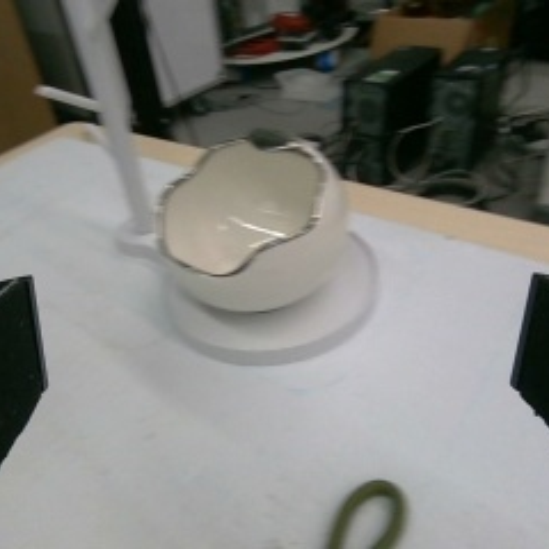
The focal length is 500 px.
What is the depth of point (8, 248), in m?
0.520
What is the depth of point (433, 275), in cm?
37.7
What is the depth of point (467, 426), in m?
0.276
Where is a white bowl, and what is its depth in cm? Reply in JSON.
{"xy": [252, 213], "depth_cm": 38.2}
